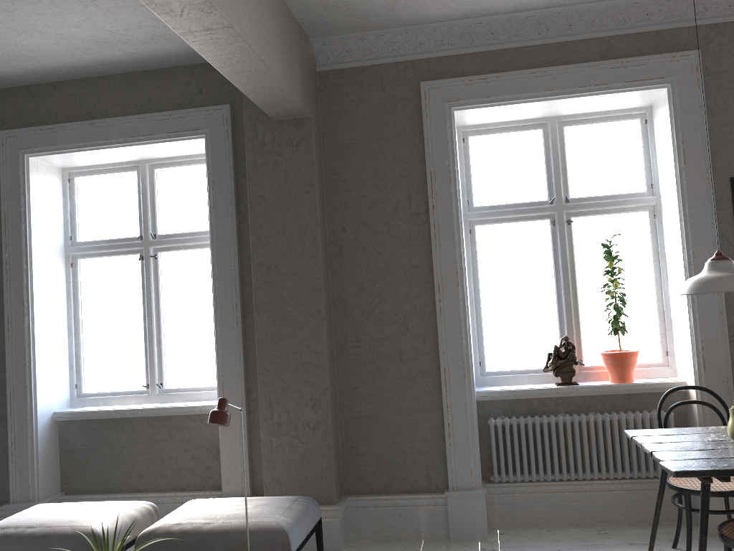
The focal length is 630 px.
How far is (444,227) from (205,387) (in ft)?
7.15

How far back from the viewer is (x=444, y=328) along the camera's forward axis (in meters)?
4.11

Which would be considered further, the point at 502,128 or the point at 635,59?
the point at 502,128

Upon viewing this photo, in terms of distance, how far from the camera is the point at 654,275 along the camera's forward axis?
4357 millimetres

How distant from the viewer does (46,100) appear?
15.2 feet

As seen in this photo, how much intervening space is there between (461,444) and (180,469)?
6.75ft

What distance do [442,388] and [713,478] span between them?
161 centimetres

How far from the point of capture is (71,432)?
469cm

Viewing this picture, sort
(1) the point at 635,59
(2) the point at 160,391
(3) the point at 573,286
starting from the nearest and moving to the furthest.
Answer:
(1) the point at 635,59 → (3) the point at 573,286 → (2) the point at 160,391

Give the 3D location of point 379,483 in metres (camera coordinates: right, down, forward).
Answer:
(-0.10, 1.36, 4.15)

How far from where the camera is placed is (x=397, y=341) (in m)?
4.18

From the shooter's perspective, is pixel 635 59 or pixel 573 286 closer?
pixel 635 59

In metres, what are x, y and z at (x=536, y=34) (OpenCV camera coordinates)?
(0.92, -1.57, 4.13)

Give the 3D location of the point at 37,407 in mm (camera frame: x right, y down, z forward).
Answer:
(-2533, 934, 4507)

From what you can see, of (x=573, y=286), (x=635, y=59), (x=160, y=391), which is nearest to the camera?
(x=635, y=59)

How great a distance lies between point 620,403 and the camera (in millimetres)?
4169

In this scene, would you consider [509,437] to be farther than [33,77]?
No

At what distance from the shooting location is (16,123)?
15.2ft

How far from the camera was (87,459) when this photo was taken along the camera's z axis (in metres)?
4.66

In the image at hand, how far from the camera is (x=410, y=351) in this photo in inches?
164

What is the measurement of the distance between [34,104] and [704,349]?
4889mm

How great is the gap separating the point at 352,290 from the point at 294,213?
2.08 ft

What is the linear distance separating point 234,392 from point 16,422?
1.62 meters
